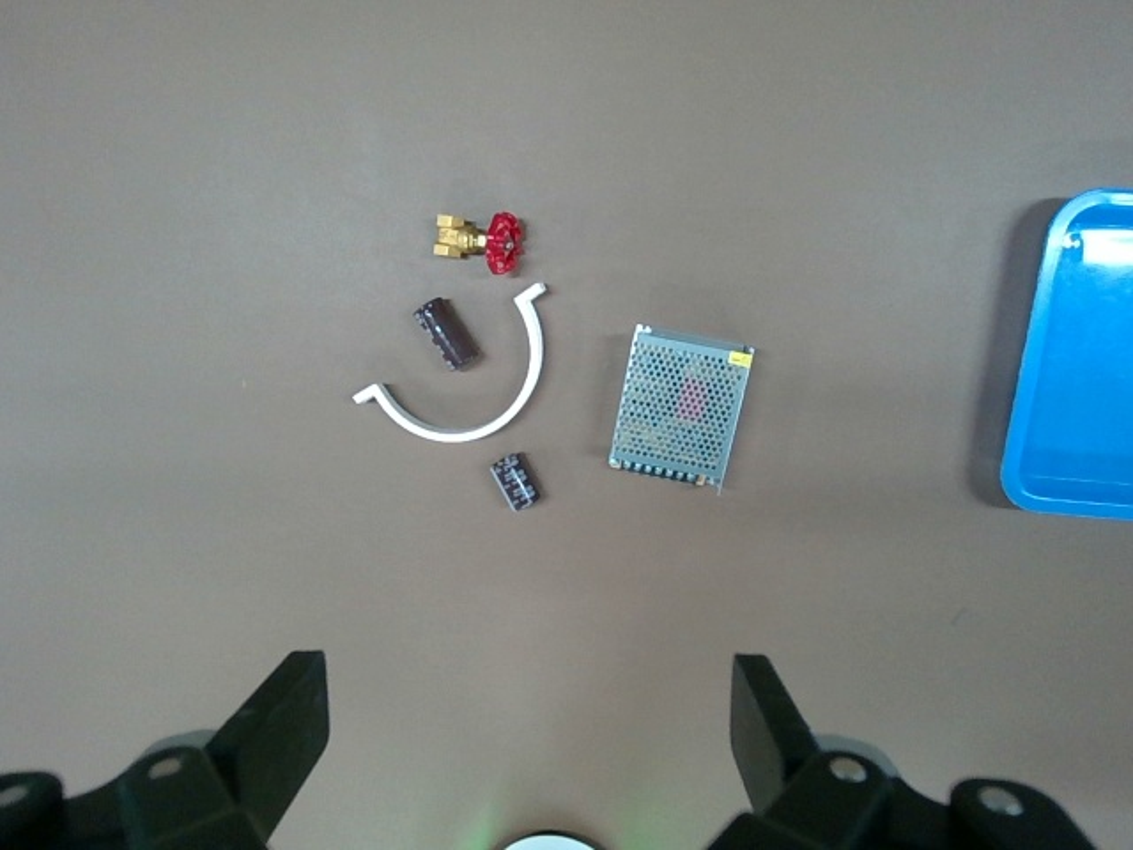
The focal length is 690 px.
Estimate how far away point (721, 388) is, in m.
0.57
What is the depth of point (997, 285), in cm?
57.5
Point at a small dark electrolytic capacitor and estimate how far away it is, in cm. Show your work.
Pixel: (438, 319)
Edge pixels: (428, 304), (468, 364)
Apparent size = √((468 − 428)² + (364 − 304)²) = 72 px
True size ≈ 6.2 cm
Distance from the camera = focal length × true size / apparent size = 690 × 6.2 / 72 = 59.4 cm
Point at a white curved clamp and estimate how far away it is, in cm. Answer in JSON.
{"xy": [379, 394], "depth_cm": 61.4}
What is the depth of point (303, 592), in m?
0.68
